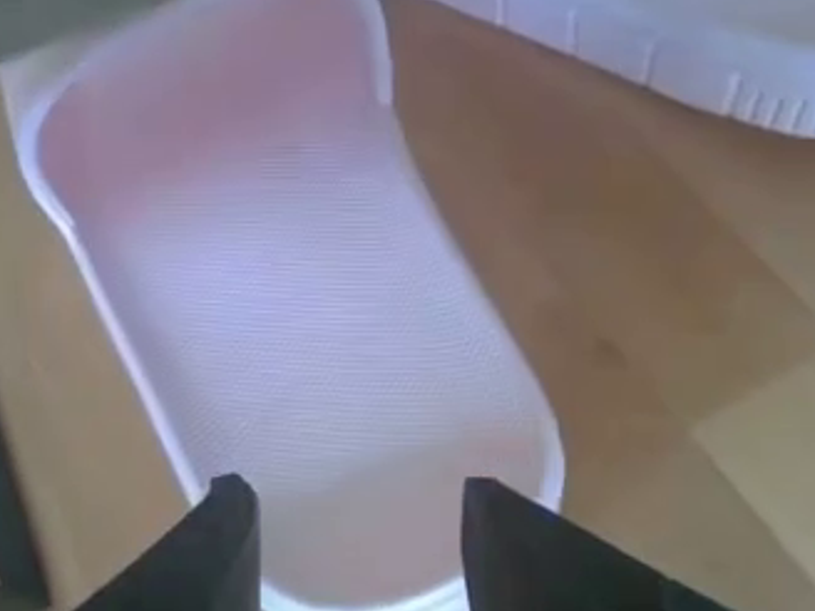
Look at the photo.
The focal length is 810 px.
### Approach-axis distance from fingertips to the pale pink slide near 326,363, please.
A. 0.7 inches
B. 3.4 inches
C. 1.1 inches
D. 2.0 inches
B.

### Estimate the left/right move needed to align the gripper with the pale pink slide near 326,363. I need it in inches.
0.2 inches to the left

